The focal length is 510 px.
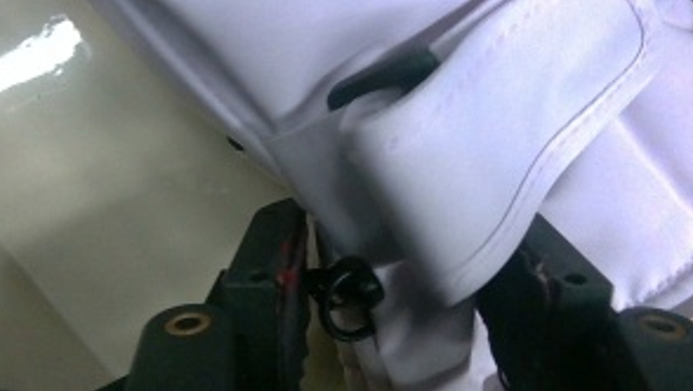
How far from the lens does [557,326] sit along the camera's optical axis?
0.071 metres

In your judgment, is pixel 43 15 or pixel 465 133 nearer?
pixel 465 133

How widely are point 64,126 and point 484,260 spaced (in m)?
0.114

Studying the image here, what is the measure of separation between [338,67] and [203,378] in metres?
0.049

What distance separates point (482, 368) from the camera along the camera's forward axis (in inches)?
3.74

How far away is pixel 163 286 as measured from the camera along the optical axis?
143 millimetres

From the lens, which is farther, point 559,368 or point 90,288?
point 90,288

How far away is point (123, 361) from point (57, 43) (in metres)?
0.087

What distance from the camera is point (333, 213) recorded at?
0.089m

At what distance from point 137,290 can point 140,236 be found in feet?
0.050

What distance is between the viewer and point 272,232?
9.1 centimetres

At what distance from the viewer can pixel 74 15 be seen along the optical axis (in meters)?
0.137

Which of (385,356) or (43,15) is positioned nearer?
(385,356)

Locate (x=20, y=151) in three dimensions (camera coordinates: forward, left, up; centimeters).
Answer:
(13.2, 8.4, 1.1)

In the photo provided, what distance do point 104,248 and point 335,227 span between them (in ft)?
0.263

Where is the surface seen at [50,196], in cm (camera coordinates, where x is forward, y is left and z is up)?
(13.4, 7.8, 0.0)

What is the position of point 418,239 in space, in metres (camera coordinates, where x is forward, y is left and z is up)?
(0.082, -0.011, -0.007)

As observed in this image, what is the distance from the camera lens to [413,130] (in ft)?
0.249

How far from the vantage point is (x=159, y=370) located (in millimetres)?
60

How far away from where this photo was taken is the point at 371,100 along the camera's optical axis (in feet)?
0.262

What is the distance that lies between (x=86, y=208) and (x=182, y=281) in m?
0.032
